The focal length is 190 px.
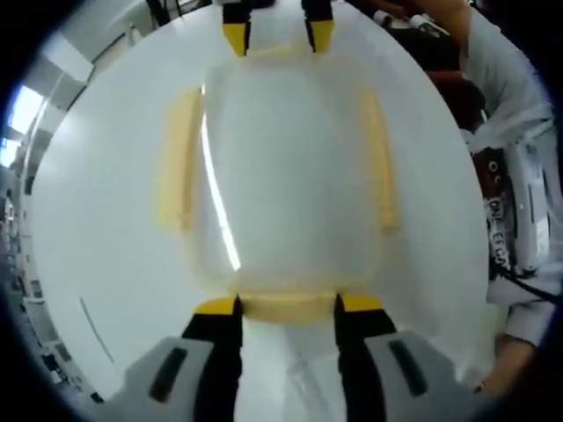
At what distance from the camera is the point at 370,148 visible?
12.7cm

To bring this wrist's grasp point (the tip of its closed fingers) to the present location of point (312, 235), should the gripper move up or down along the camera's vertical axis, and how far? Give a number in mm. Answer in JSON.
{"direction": "up", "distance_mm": 34}

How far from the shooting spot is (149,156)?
0.130 metres

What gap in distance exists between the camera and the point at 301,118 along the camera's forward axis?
12.9 cm

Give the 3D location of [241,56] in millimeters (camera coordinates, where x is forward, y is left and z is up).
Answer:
(136, 45, 157)

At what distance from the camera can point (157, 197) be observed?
0.127m

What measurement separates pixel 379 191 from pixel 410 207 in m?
0.032

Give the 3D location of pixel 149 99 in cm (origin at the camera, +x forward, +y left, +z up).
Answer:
(13.6, 15.0, 12.3)

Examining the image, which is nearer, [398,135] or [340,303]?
[340,303]

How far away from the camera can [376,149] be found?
0.127 meters

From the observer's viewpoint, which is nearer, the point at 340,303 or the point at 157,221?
the point at 340,303

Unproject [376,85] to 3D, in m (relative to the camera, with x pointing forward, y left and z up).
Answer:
(0.132, -0.087, 0.120)

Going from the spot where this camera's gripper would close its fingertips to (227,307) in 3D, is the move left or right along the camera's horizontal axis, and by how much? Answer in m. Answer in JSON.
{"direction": "left", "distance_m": 0.029}

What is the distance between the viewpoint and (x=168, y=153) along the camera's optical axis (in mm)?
129

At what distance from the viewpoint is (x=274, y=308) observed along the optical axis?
104mm

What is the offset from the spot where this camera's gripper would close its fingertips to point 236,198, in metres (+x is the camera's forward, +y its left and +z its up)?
(0.001, 0.032, 0.059)

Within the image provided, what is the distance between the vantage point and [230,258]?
12.2 centimetres

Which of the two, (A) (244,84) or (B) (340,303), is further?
(A) (244,84)

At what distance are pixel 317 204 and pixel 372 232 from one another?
0.150 feet

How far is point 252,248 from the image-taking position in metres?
0.123

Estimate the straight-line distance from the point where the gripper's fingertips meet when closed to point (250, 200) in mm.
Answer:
62

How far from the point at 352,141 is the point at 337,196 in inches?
1.80

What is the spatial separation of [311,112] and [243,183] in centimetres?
7.6

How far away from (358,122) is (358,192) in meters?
0.058

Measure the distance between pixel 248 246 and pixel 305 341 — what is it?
0.087m
